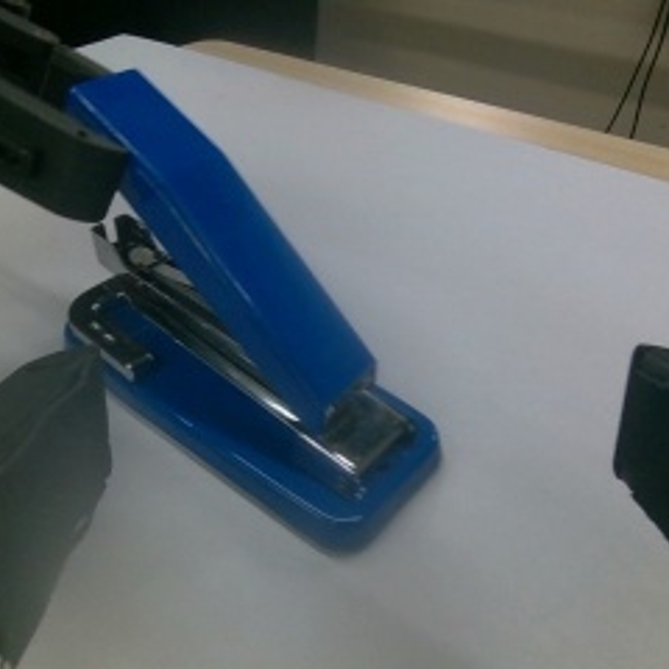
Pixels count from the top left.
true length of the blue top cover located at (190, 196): 10.6 centimetres
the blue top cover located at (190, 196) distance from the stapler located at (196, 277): 2.1 centimetres
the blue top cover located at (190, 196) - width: 2.8 centimetres
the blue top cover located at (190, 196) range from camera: 15.6 centimetres
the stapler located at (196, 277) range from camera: 15.9 centimetres
